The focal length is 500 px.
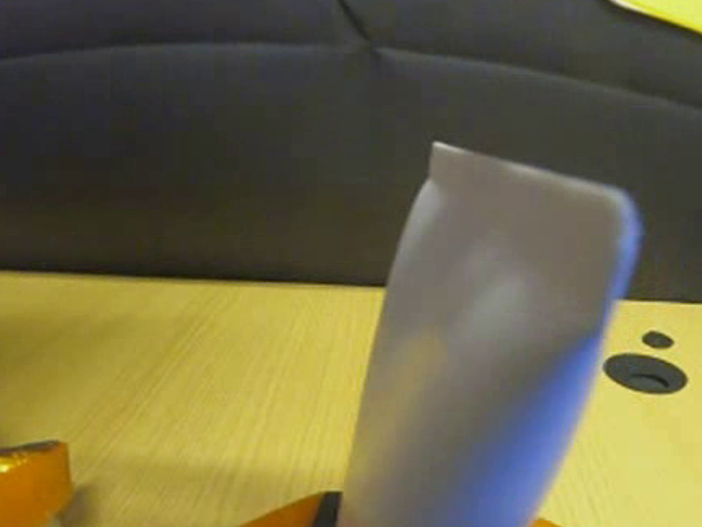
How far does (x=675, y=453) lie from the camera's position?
0.214 metres

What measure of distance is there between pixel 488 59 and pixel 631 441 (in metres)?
0.316

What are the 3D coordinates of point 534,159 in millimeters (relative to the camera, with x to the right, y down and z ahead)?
(147, -102, 378)

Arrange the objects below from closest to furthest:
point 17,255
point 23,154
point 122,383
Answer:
point 122,383
point 23,154
point 17,255

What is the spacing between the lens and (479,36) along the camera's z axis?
320 millimetres

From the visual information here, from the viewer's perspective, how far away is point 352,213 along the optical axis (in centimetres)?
42.1

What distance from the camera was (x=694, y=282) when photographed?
1.398ft

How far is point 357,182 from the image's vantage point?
0.404 m

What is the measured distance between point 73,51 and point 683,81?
51.8 cm

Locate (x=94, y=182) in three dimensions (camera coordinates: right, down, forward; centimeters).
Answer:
(-24.9, -9.9, 42.0)

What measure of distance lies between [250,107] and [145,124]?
0.321 feet

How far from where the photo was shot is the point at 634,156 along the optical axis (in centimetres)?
36.2

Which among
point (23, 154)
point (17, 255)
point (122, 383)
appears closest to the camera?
point (122, 383)

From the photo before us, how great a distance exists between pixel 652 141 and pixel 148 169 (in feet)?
1.448

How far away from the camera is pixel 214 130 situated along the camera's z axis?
0.383 meters

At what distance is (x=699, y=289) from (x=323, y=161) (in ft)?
1.354

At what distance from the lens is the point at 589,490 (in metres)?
0.194

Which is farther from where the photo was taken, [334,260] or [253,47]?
[334,260]

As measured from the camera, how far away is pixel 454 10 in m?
0.309

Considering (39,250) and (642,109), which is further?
(39,250)

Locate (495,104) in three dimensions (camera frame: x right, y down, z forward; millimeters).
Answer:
(107, -145, 352)

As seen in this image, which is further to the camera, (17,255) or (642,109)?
(17,255)

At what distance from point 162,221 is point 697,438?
480 mm
